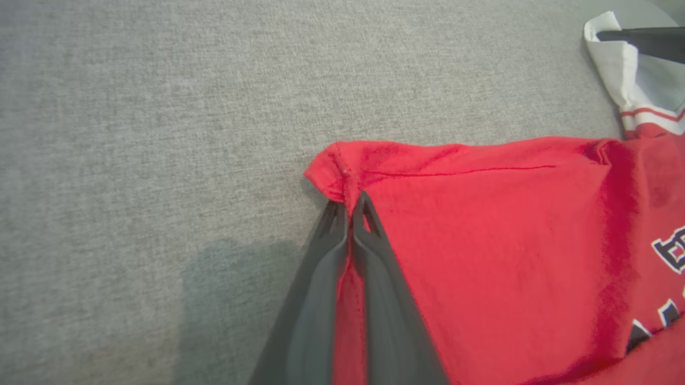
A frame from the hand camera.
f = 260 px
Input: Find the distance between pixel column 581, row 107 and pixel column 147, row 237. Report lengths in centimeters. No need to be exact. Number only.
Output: 26
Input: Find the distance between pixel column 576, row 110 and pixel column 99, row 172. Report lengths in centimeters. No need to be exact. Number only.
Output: 26
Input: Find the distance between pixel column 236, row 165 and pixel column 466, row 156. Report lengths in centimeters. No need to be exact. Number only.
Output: 11
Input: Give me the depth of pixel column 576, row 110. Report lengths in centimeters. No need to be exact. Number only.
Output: 17
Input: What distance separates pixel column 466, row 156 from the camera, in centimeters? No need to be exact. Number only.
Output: 13
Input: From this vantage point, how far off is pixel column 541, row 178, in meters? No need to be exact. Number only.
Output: 0.14
